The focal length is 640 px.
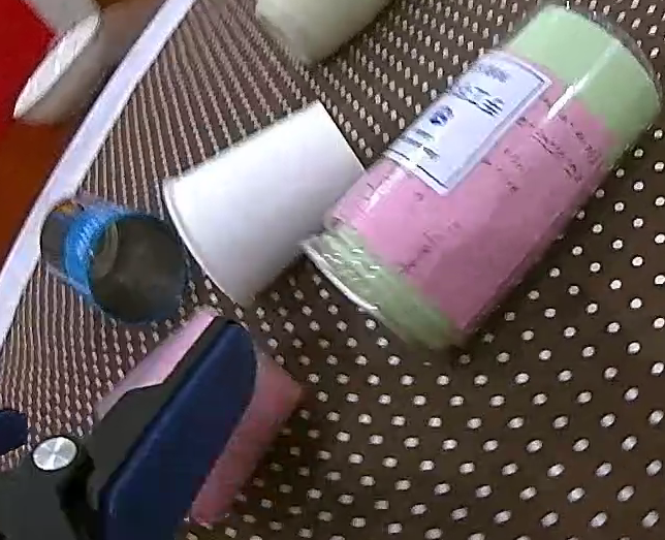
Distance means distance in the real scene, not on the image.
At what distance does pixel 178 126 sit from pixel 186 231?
25.1cm

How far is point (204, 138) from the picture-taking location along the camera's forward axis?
464 millimetres

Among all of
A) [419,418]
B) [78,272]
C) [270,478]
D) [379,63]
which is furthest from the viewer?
[379,63]

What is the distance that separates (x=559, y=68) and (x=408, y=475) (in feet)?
0.507

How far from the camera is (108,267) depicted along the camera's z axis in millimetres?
350

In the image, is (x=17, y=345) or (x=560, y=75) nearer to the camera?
(x=560, y=75)

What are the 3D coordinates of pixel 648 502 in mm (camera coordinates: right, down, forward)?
(89, 75, 168)

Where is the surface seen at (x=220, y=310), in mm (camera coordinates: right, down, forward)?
(-61, 23, 344)

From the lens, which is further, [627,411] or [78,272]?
[78,272]

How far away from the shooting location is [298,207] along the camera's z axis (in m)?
0.289

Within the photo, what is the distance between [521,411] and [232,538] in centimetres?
13.8

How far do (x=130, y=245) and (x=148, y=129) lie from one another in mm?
221

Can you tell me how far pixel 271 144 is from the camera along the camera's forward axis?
292 millimetres

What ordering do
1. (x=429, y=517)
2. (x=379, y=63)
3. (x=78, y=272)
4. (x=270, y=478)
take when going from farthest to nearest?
(x=379, y=63), (x=78, y=272), (x=270, y=478), (x=429, y=517)

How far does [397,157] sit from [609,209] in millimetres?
85

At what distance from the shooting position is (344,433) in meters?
0.255

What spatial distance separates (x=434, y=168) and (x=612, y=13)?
0.163m

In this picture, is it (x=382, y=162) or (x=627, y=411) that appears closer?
(x=627, y=411)

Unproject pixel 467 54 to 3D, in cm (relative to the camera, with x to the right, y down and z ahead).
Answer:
(7.3, -12.0, 33.5)

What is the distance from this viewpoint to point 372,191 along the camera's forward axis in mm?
215

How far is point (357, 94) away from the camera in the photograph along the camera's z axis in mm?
376

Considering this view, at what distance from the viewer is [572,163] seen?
0.201 meters

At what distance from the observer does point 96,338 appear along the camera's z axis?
411 millimetres
